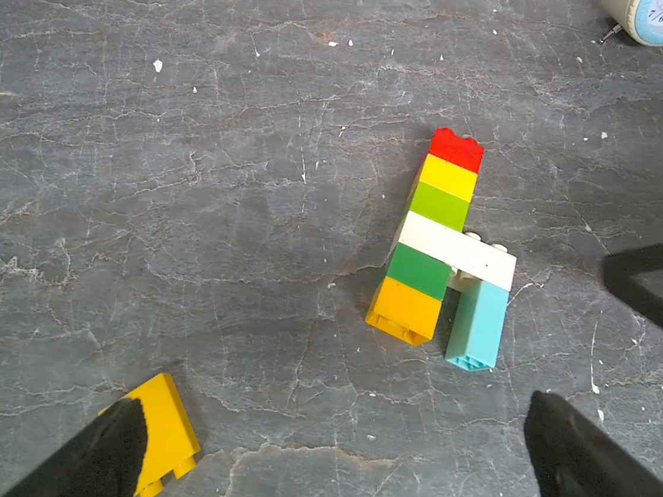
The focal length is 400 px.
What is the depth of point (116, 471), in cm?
8.5
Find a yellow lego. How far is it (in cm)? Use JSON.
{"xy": [441, 174], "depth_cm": 23.6}
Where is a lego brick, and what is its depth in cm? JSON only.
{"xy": [402, 310], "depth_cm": 20.2}
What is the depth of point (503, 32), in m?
0.334
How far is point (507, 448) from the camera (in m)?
0.209
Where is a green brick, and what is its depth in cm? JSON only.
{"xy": [414, 268], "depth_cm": 21.1}
